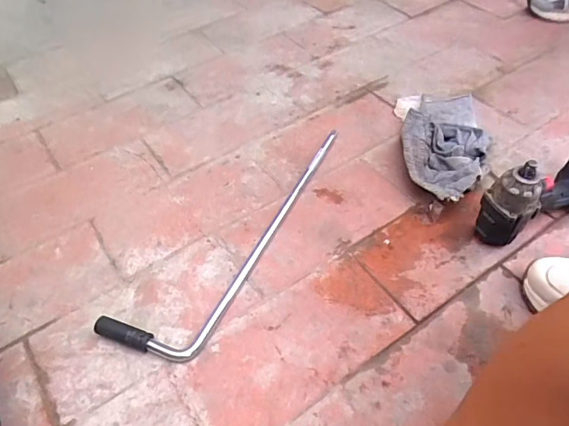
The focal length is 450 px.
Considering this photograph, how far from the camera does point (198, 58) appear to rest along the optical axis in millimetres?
1003

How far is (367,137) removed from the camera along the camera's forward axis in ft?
2.75

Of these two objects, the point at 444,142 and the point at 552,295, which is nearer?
the point at 552,295

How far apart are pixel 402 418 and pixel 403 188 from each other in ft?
1.19

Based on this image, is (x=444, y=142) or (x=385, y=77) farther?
(x=385, y=77)

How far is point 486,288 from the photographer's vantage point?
2.097ft

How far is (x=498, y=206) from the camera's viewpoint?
61.9 cm

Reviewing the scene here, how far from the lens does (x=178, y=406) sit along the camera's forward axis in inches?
21.52

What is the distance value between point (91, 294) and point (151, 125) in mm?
378

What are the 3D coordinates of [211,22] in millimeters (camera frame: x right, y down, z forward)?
(-183, -480, 1122)

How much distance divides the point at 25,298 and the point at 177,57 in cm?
61.4

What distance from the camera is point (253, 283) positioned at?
65.3 centimetres

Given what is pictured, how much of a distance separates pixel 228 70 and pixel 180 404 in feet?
2.29

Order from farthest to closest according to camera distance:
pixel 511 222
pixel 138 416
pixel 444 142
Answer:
1. pixel 444 142
2. pixel 511 222
3. pixel 138 416

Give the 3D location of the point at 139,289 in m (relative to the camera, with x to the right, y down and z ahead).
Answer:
(-0.213, 0.112, 0.655)

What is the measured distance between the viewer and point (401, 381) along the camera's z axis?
22.03 inches

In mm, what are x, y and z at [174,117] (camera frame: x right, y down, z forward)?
(-223, -194, 909)

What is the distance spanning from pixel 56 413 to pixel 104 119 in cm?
56.7

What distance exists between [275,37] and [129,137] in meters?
0.45

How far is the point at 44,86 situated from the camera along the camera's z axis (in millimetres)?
973

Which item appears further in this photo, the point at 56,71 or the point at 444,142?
the point at 56,71

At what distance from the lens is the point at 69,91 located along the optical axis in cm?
97.8

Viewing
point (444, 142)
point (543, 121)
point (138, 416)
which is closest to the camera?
point (138, 416)
